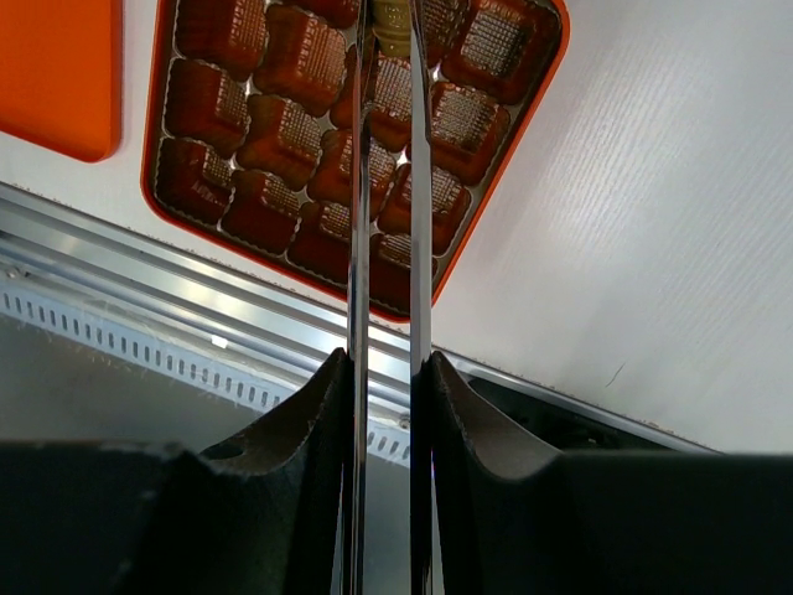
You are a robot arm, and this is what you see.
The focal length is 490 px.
On which side, left or right, of the fingers is the orange lid seen at (x=58, y=46)? Answer in a sentence.
Measured against the claw, the orange lid seen at (x=58, y=46) lies left.
How deep is the orange lid seen at (x=58, y=46) relative to the fingertips, in the gripper's pointing direction, in metres? Answer in a sentence.
The forward distance from the fingertips along the tool axis to the orange lid seen at (x=58, y=46) is 0.231 meters.
